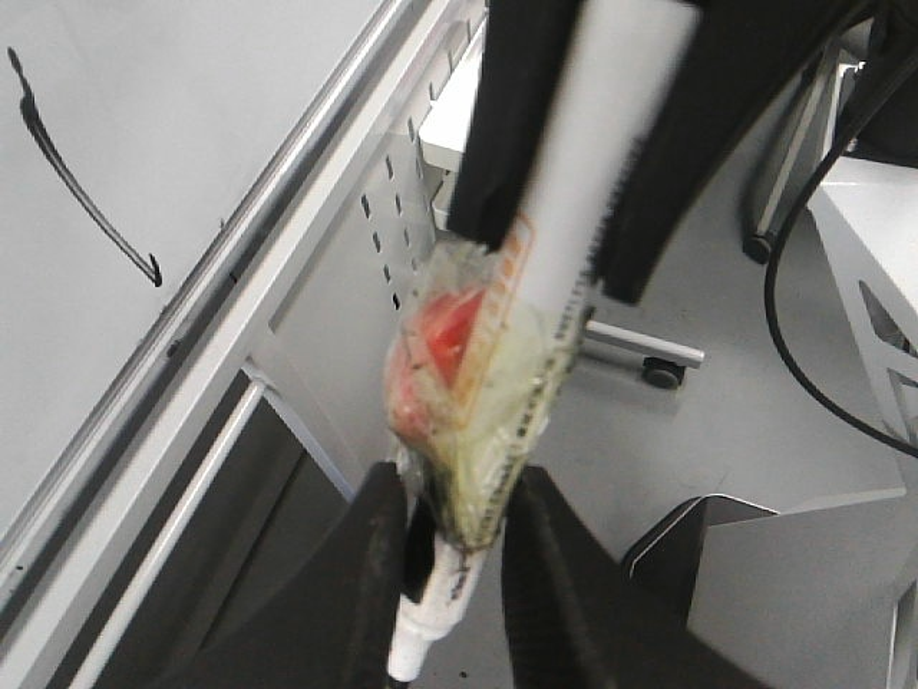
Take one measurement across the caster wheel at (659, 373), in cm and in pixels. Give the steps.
Actual span ≈ 6.3 cm
Opposite edges: (643, 369), (682, 379)
Span in the image = √((682 − 643)² + (379 − 369)²) = 40 px
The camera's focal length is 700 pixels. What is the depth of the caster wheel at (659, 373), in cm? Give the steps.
Distance = focal length × actual span / span in the image = 700 × 6.3 / 40 = 110.2 cm
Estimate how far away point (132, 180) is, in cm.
28.6
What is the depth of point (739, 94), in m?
0.08
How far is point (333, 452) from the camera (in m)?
0.56
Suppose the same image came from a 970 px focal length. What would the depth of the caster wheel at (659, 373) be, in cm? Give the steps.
Distance = focal length × actual span / span in the image = 970 × 6.3 / 40 = 152.8 cm
